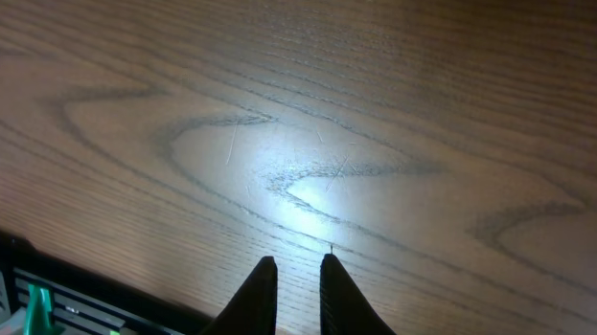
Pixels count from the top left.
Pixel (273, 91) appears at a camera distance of 20.0 cm.
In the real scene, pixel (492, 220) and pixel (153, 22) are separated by 25.4 cm, point to point.
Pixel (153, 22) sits 20.2 cm from the camera.
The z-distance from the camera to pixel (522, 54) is 16.1 cm.
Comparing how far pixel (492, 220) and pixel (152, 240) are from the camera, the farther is pixel (152, 240).
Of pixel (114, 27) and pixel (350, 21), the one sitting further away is pixel (114, 27).
